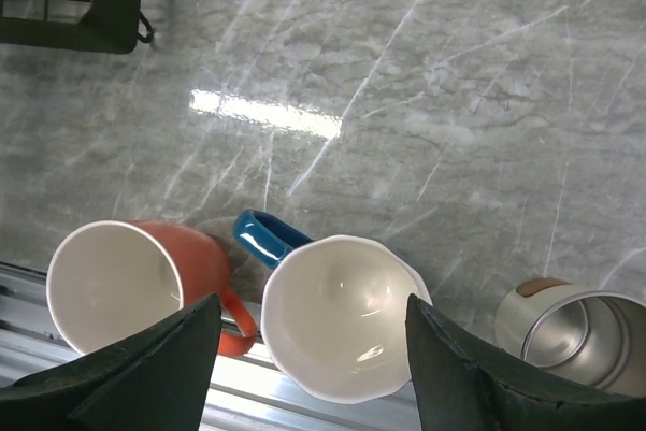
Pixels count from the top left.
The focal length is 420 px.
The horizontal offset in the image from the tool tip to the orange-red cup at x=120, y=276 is 0.132m to the left.
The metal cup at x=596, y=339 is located 0.235m from the end effector's fingertips.
